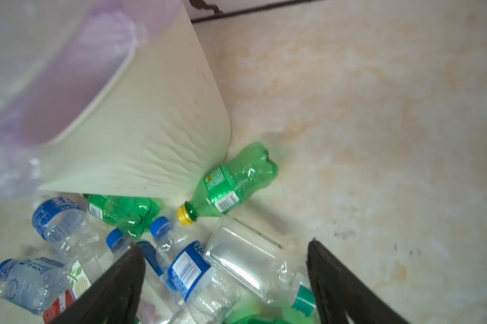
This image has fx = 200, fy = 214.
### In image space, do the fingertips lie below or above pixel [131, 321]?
Above.

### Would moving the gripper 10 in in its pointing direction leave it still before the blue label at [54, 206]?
No.

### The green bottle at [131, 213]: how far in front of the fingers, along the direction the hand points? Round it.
6 in.

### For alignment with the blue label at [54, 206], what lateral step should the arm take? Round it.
12 in to the left.

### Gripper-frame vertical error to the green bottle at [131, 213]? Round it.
6 in down.

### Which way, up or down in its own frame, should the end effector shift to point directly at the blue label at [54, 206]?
Down.

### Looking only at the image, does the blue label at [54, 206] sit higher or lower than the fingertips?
Higher.

